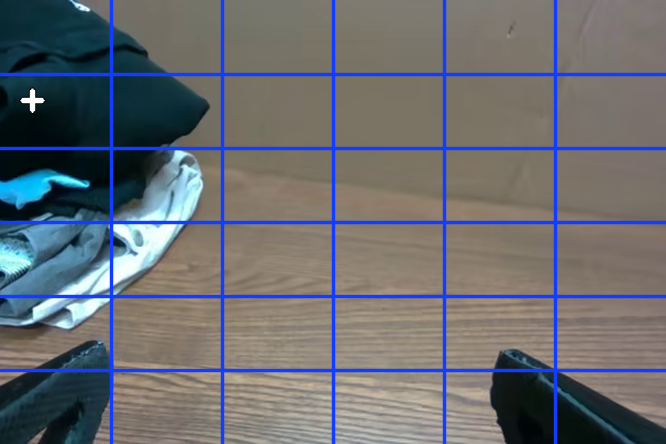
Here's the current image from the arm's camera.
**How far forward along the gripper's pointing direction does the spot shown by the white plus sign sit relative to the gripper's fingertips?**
201 millimetres

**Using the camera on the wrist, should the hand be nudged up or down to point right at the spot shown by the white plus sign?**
up

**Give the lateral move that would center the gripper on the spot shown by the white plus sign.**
left by 181 millimetres

